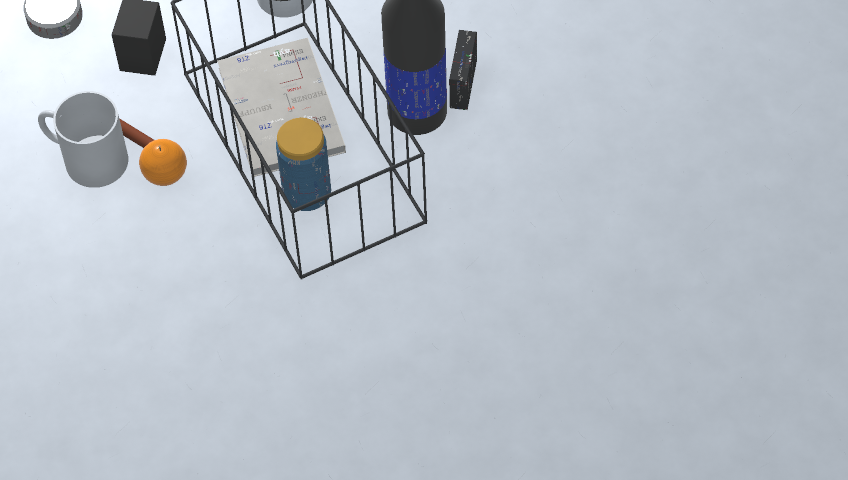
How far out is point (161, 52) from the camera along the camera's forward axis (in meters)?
3.388

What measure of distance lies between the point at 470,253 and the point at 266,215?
0.297 meters

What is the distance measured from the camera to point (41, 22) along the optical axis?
3.385 meters

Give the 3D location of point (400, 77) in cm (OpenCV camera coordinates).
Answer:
(-3.3, -22.9, 319.1)

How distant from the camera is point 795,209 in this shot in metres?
3.221

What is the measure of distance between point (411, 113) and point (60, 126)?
50.1 cm

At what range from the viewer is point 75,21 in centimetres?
340.3

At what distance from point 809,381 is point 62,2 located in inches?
48.91

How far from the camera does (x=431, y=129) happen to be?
330.1 cm

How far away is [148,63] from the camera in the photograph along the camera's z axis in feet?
10.977

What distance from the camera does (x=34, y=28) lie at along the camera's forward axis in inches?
133.78

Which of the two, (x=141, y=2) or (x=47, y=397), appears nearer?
(x=47, y=397)

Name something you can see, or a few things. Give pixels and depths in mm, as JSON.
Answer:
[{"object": "mug", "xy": [88, 138], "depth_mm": 3309}]

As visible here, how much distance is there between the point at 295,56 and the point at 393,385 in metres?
0.564

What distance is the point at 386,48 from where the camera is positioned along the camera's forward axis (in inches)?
124.53

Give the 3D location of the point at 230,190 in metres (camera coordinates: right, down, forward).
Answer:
(-0.278, -0.071, 3.260)
